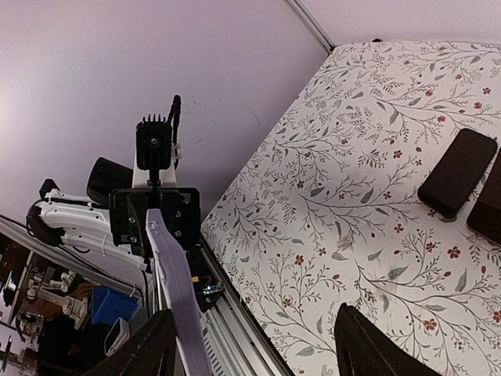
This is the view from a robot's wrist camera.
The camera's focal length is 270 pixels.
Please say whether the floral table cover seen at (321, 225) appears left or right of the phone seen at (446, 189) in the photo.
left
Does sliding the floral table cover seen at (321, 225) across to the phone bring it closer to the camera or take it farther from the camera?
closer
